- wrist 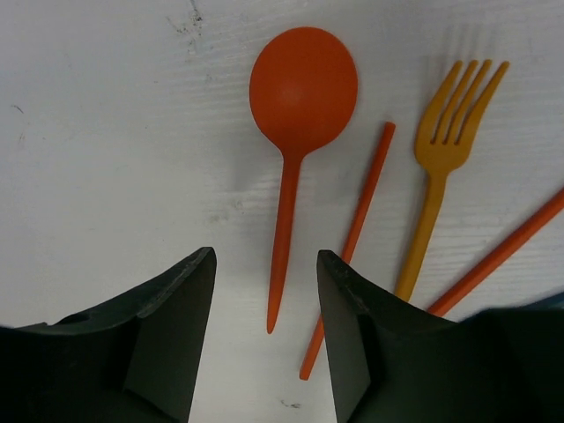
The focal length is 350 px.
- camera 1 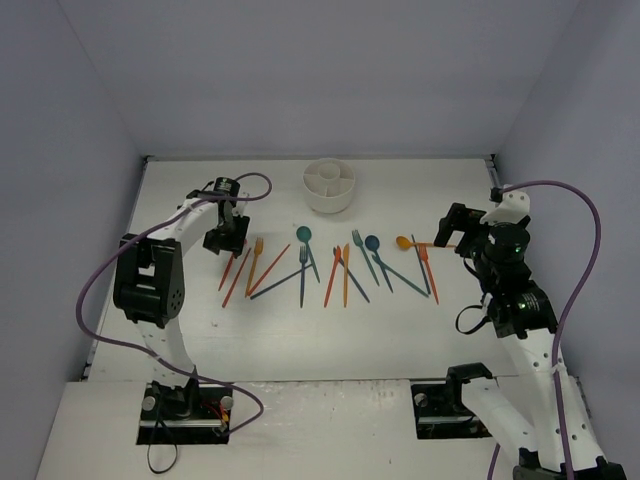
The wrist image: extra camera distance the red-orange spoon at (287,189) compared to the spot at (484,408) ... 12.6 cm
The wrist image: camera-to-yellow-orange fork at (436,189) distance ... 15.1 cm
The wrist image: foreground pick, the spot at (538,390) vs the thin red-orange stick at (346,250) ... the spot at (538,390)
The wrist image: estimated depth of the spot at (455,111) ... 13.4 cm
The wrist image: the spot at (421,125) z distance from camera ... 13.7 cm
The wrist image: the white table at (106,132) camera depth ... 15.6 cm
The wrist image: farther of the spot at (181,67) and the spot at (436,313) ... the spot at (436,313)
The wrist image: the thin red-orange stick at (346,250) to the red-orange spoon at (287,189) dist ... 4.6 cm
